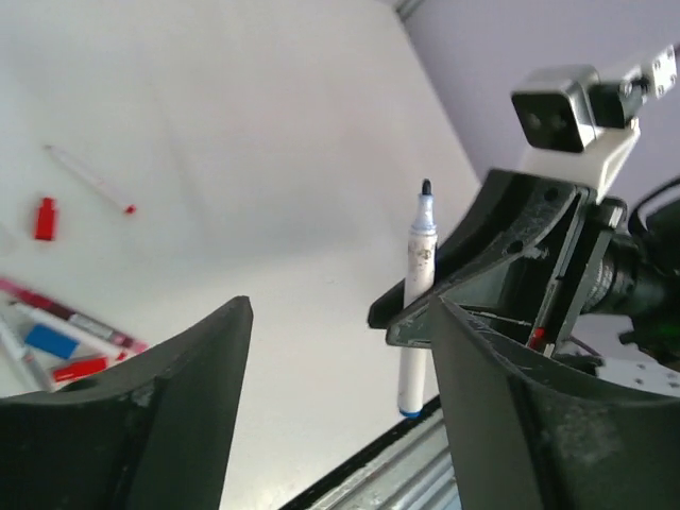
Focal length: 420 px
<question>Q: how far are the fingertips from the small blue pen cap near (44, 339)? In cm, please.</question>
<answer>25.4 cm.</answer>
